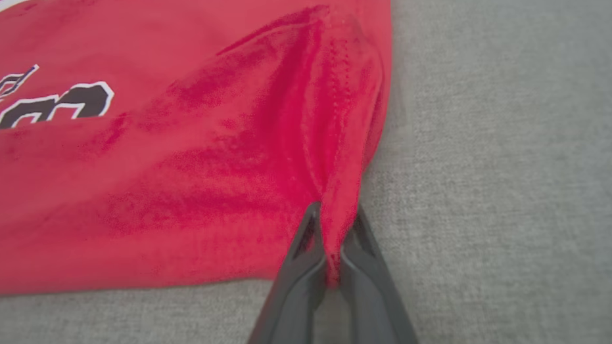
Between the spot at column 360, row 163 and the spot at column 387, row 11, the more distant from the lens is the spot at column 387, row 11.
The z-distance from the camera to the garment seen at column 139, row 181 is 11.6 centimetres.
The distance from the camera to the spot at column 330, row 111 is 10.8 centimetres.
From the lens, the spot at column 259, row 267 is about 9.6 centimetres away.
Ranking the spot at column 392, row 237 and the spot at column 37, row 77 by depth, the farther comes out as the spot at column 37, row 77.
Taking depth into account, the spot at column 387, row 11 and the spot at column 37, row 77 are 20.1 centimetres apart.
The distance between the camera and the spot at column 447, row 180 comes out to 9.4 centimetres.
